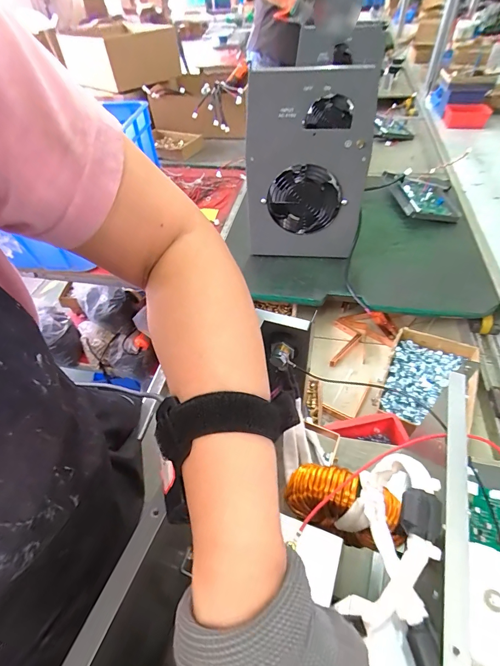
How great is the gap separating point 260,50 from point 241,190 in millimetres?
1056

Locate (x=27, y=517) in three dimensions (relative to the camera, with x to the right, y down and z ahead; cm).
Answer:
(-10.5, 8.7, 16.5)

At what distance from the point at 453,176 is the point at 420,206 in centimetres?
21.9

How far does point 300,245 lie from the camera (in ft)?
2.602

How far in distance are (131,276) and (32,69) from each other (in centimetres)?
11.1

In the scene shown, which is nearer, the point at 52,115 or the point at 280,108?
the point at 52,115

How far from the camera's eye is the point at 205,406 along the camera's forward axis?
181mm

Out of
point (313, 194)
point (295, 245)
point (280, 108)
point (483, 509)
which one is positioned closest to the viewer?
point (483, 509)

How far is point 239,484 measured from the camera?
0.167m

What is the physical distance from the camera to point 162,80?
1.370 meters

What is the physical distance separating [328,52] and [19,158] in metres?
0.985

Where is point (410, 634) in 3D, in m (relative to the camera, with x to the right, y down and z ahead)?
(0.092, 0.173, 0.200)

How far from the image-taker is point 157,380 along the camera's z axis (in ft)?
2.009

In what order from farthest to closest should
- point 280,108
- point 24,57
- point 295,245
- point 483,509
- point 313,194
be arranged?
point 295,245 → point 313,194 → point 280,108 → point 483,509 → point 24,57

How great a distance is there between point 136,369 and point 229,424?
1067 millimetres

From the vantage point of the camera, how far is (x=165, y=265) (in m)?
0.217

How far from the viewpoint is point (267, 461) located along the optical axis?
0.184 meters

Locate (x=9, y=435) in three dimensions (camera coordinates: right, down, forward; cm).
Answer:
(-10.5, 4.5, 15.2)

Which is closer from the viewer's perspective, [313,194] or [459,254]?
[313,194]

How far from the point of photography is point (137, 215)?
202 mm

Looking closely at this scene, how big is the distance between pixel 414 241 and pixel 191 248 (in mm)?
782

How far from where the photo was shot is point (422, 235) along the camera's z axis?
861 millimetres

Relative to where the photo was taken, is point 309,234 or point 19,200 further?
point 309,234
